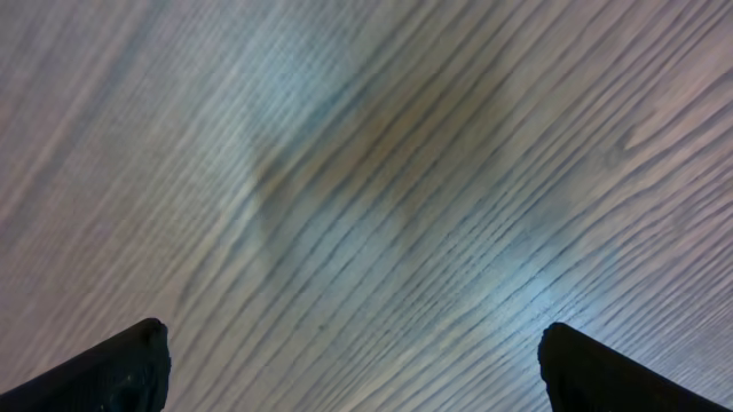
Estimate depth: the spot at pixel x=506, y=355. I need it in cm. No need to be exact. Around 21 centimeters
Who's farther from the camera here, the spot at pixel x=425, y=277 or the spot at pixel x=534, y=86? The spot at pixel x=425, y=277
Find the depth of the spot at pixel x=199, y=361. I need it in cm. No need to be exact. Around 21 centimeters
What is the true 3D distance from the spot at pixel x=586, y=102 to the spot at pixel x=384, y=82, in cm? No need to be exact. Around 9 centimeters
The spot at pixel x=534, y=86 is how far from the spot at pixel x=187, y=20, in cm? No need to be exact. Around 16 centimeters
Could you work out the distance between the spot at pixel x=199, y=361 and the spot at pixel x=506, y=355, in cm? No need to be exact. Around 18 centimeters
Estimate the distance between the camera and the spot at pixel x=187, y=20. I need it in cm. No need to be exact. Around 16 centimeters
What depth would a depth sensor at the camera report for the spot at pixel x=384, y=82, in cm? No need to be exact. Around 17 centimeters
